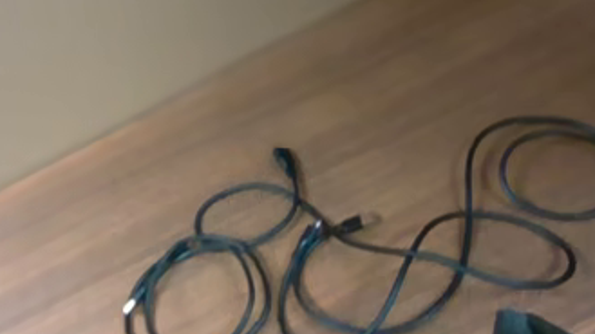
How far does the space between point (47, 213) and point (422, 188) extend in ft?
1.497

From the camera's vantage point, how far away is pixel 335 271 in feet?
1.886

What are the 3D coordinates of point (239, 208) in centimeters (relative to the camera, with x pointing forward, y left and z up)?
(65.2, 6.6, -4.5)

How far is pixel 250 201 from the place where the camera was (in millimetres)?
654

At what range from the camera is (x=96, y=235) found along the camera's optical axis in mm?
677

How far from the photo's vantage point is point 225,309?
1.887 feet

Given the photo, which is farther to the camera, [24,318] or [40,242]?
[40,242]

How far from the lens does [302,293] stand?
22.36 inches

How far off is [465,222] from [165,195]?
334mm

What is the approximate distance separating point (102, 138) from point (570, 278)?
0.577 m

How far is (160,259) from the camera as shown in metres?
0.625

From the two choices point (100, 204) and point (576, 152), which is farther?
point (100, 204)

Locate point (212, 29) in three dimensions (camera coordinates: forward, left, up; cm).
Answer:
(77.2, 11.5, 18.5)

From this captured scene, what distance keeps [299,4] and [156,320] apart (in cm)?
46.3

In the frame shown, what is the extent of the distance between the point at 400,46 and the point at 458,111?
0.137 metres

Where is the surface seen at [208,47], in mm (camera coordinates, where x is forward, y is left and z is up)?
(788, 122, 164)

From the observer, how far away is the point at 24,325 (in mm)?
617

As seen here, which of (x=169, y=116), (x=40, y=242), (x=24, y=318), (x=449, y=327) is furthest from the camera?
(x=169, y=116)

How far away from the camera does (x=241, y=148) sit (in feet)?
2.330

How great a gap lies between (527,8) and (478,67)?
117 millimetres

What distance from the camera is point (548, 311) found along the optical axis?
1.670 ft

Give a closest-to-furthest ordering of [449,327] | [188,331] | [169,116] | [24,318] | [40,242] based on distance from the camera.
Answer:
[449,327]
[188,331]
[24,318]
[40,242]
[169,116]
